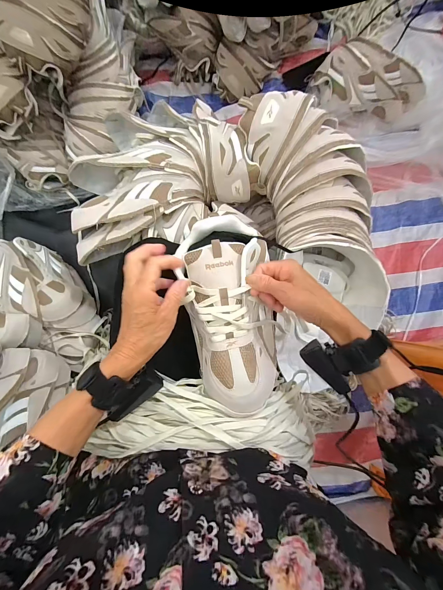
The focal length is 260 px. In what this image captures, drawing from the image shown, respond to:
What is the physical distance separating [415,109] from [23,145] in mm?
982

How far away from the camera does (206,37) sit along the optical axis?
0.680m

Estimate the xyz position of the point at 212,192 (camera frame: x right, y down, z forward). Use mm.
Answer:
(-18, -198, 507)

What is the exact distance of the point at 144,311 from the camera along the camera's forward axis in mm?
276

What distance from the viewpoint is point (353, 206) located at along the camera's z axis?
453 millimetres

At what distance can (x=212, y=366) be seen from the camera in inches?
13.92

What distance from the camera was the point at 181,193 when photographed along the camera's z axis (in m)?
0.455

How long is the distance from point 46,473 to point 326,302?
12.91 inches

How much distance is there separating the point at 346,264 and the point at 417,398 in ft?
0.991

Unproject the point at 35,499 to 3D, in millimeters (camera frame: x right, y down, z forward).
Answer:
(-166, 182, 235)

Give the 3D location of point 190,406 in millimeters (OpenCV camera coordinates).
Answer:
(-41, 150, 352)

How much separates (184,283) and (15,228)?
0.666m

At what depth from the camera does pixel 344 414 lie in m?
0.654

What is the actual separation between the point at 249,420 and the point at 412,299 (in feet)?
1.990

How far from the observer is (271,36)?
65.7 cm

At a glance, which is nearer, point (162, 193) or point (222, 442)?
point (222, 442)

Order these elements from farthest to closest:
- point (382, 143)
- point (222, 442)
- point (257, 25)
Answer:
1. point (382, 143)
2. point (257, 25)
3. point (222, 442)

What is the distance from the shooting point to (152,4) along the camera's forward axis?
636 millimetres

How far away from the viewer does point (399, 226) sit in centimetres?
71.4

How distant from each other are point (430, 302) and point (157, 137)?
76.2cm

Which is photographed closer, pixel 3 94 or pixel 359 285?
pixel 359 285

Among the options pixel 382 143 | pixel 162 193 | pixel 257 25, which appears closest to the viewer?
pixel 162 193

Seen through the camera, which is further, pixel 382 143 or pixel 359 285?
pixel 382 143
